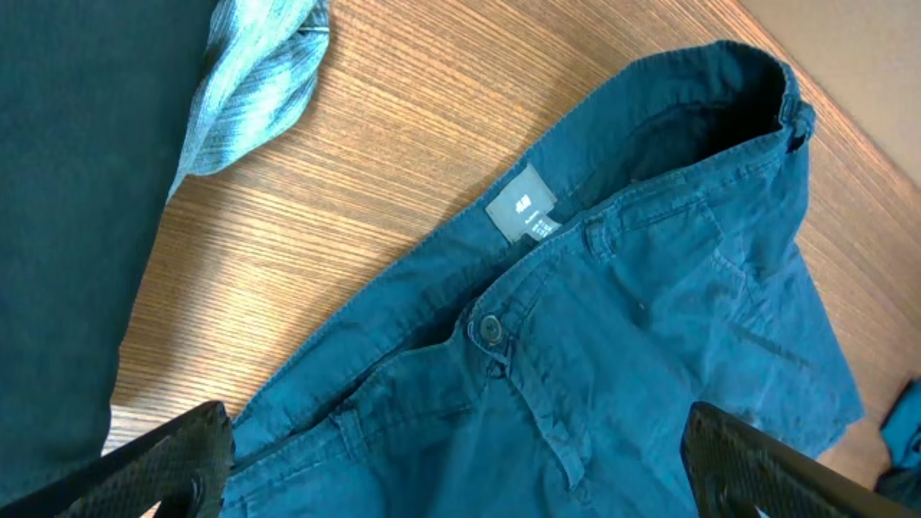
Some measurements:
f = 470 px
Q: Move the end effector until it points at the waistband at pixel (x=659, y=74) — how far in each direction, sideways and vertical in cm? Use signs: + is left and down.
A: (-10.8, -5.2)
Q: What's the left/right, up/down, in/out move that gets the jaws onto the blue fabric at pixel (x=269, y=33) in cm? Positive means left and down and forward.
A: (7.2, -7.2, 12.4)
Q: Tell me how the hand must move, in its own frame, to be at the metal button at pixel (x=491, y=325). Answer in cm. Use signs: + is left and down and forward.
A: (-1.6, 6.2, 12.8)
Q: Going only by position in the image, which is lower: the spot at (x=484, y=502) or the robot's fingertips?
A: the spot at (x=484, y=502)
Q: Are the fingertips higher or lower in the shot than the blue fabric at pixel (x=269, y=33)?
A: lower
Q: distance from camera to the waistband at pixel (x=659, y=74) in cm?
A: 25.2
